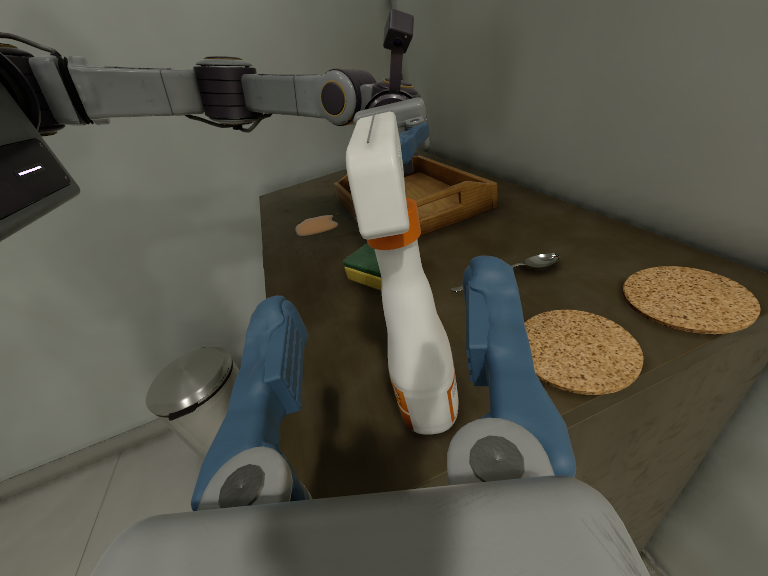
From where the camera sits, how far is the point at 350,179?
0.15m

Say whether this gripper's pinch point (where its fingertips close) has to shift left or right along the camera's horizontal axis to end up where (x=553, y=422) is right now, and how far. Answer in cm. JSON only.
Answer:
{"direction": "right", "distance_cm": 3.4}

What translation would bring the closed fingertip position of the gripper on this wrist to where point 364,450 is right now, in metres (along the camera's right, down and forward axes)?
(-0.014, 0.126, 0.144)

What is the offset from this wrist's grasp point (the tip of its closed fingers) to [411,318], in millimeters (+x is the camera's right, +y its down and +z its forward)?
(19, 15, 89)

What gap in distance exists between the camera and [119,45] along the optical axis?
2.441 feet

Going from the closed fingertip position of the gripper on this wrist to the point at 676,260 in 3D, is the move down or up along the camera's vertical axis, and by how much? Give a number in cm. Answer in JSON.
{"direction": "up", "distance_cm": 3.6}

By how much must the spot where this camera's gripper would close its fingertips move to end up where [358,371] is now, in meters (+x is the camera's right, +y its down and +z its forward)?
(-0.025, 0.080, 0.213)

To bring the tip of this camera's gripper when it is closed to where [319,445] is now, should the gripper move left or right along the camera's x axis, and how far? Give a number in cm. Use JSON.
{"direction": "left", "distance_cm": 5.3}

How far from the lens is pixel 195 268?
3.404 feet

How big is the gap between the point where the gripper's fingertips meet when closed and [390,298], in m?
0.09

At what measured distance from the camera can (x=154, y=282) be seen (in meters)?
1.02

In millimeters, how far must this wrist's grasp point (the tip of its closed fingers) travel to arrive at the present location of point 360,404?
208

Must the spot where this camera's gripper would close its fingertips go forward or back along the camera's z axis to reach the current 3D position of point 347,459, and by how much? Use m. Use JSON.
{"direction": "forward", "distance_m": 0.140}

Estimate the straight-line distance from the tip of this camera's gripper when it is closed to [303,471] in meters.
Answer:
0.21

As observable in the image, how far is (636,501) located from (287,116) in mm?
1097

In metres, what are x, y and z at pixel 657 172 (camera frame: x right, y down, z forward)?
(0.332, -0.140, 0.400)

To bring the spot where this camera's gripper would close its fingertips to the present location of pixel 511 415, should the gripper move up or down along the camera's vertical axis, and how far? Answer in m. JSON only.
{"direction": "down", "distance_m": 0.021}

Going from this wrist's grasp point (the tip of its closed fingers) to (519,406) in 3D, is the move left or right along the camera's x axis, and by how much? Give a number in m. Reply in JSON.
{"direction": "right", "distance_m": 0.030}

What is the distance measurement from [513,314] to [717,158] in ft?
1.38

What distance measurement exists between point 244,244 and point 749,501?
1193 mm
